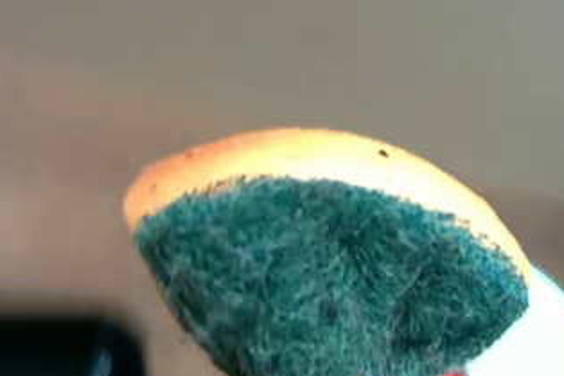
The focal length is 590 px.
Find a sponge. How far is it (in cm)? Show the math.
Pixel: (338, 290)
Opposite edges: (221, 368), (437, 210)
Span in pixels = sqrt((437 - 221)^2 + (368 - 210)^2) = 268 px
True span ≈ 3.3 cm
Depth = focal length * true span / span in pixels = 590 * 3.3 / 268 = 7.3 cm
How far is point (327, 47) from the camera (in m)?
0.53
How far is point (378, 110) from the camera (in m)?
0.60
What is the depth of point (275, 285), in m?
0.07
